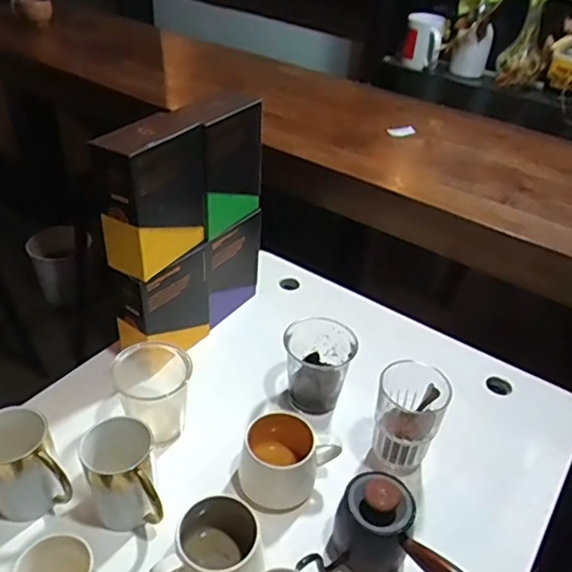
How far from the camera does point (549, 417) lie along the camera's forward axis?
2.653 ft

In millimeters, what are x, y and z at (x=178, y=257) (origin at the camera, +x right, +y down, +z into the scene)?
(-136, -36, 722)

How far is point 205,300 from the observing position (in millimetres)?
808

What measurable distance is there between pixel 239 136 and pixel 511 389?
515 mm

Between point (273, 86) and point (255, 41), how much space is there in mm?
390

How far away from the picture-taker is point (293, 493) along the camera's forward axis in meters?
0.644

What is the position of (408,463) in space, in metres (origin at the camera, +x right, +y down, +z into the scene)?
(0.142, 0.205, 0.660)

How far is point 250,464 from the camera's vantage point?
0.642m

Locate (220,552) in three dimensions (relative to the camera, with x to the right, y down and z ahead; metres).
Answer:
(-0.066, 0.270, 0.580)

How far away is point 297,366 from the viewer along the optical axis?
0.738m

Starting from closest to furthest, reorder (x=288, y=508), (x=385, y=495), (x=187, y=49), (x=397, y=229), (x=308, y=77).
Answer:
(x=385, y=495) < (x=288, y=508) < (x=397, y=229) < (x=308, y=77) < (x=187, y=49)

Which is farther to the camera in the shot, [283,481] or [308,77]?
[308,77]

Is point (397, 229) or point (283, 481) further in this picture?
point (397, 229)

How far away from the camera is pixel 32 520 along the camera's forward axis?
0.612m

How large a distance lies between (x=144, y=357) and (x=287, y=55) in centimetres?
112.4

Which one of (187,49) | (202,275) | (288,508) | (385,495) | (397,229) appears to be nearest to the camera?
(385,495)

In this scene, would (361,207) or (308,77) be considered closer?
(361,207)

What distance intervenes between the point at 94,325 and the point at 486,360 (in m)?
1.743

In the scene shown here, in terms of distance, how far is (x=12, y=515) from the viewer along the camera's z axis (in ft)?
1.989

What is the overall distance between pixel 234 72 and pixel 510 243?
0.847m

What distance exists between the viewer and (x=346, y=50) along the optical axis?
4.765 ft

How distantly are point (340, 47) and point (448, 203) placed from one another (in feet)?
2.473

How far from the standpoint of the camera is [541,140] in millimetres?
1111
